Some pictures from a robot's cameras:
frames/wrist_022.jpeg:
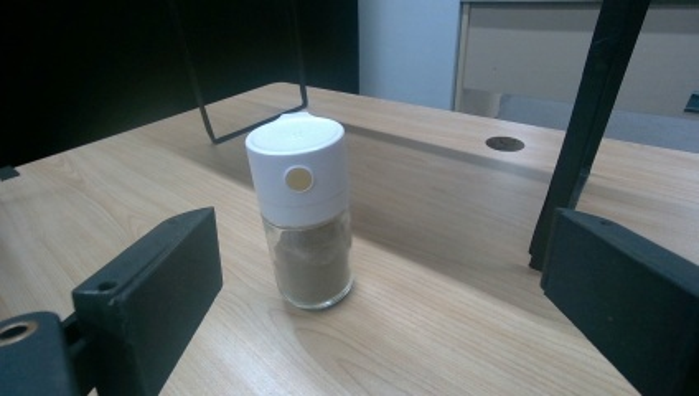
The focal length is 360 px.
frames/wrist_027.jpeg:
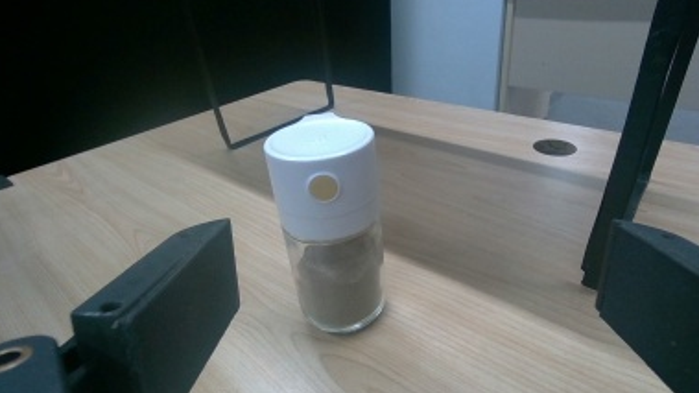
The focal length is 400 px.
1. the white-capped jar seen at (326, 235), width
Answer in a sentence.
It's about 6.6 cm across.
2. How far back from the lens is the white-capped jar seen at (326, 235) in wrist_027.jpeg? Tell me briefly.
Roughly 26.9 cm.
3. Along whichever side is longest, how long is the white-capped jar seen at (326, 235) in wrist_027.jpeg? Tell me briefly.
17.0 cm or so.
